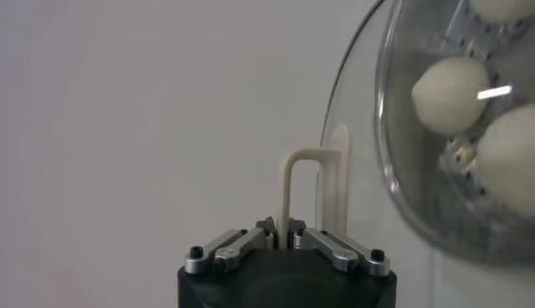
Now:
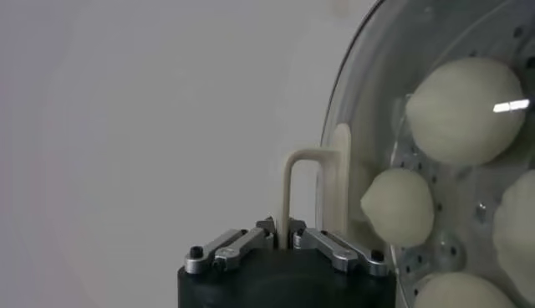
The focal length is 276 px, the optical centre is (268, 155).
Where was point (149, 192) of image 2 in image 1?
[188, 132]
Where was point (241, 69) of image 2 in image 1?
[279, 16]
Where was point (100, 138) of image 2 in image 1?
[144, 79]
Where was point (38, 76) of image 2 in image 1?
[91, 21]
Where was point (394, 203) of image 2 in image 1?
[448, 76]
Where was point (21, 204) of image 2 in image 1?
[70, 140]
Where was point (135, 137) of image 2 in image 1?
[177, 79]
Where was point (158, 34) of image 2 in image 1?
out of view
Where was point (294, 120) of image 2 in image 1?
[329, 65]
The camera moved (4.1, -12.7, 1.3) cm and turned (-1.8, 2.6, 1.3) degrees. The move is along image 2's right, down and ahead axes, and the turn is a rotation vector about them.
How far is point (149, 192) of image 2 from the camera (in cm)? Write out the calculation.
Same point in image 1: (188, 132)
Lens distortion: small
Without the rotation = (188, 132) rotated by (1.8, -2.6, -1.3) degrees = (173, 125)
Disparity in y = 125 - 192 = -67 px
Pixels from centre = 125 - 155 = -30 px
Depth = (focal length × move down - pixels from centre × move ahead) / disparity = (276 × (-12.7) - (-30) × 1.3) / (-67) = (-3505.2 - (-39)) / (-67) = -3466.2 / (-67) = 51.7 cm
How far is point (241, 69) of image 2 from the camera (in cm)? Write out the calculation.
Same point in image 1: (279, 16)
Lens distortion: small
Without the rotation = (279, 16) rotated by (1.8, -2.6, -1.3) degrees = (263, 5)
Disparity in y = 5 - 69 = -64 px
Pixels from centre = 5 - 155 = -150 px
Depth = (focal length × move down - pixels from centre × move ahead) / disparity = (276 × (-12.7) - (-150) × 1.3) / (-64) = (-3505.2 - (-195)) / (-64) = -3310.2 / (-64) = 51.7 cm
